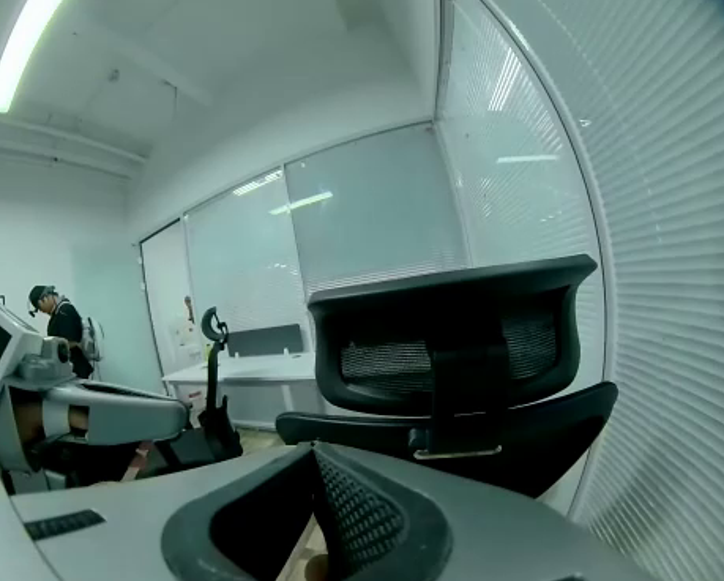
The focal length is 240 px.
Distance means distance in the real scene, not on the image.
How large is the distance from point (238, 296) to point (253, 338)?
16.67 inches

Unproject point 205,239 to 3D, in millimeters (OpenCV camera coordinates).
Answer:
(-1547, -569, 2084)

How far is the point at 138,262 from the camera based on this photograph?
2.33 meters

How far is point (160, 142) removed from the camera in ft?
7.37

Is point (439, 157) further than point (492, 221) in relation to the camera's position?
Yes

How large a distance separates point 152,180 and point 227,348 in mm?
2480

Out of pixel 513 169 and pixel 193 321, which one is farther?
pixel 193 321

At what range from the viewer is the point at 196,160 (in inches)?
83.66

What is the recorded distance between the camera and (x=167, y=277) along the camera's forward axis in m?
2.23

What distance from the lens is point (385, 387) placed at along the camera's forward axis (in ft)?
0.86

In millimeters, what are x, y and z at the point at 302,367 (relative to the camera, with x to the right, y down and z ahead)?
(-377, 491, 1437)

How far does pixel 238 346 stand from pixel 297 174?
5.386 ft

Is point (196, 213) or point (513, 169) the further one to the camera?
point (196, 213)

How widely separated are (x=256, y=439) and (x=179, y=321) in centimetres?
161.8

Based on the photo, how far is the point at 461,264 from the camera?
1721 mm

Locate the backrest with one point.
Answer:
(458, 351)

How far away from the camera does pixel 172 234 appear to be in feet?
7.28

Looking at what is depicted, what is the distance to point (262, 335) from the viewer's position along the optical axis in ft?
6.33
